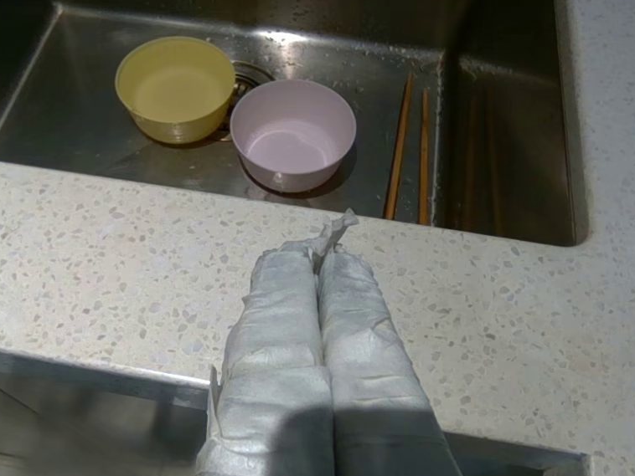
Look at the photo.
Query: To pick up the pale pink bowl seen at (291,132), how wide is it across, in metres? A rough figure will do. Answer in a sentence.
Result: The pale pink bowl seen at (291,132) is approximately 0.12 m in width.
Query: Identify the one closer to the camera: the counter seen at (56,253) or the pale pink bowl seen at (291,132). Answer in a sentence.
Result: Of the counter seen at (56,253) and the pale pink bowl seen at (291,132), the camera is closer to the counter.
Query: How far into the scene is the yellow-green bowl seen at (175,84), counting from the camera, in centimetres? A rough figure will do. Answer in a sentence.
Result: The estimated depth of the yellow-green bowl seen at (175,84) from the camera is 57 cm.
